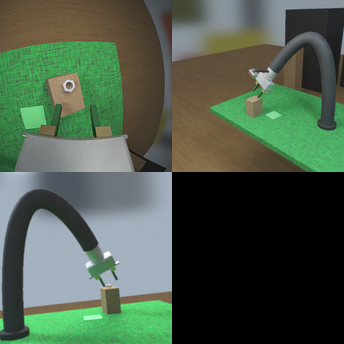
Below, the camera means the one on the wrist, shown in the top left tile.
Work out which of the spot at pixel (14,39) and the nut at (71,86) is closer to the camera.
the nut at (71,86)
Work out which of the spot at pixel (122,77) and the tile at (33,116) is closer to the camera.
the tile at (33,116)
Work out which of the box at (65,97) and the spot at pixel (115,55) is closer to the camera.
the box at (65,97)
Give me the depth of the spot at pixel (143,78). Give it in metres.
1.728 metres
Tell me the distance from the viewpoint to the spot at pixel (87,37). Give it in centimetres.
99.0 centimetres
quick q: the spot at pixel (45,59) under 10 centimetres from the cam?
no
